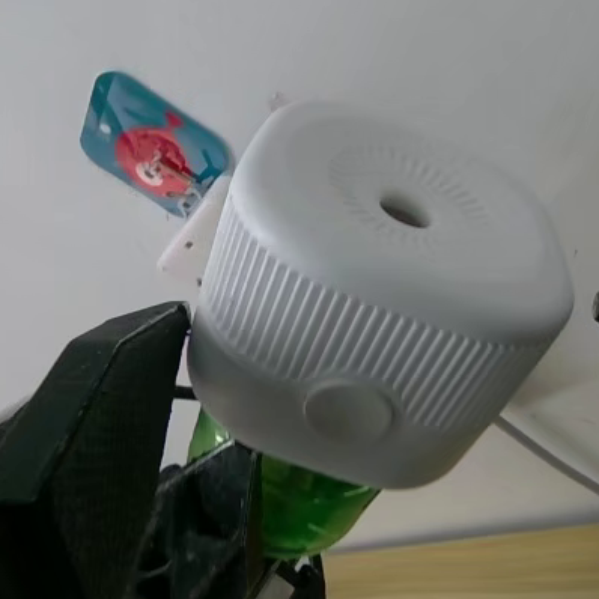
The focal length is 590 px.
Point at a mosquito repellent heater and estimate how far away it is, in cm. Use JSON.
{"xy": [384, 295], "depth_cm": 7.8}
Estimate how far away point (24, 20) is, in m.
0.291
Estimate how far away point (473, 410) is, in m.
0.089
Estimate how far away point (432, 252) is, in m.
0.087
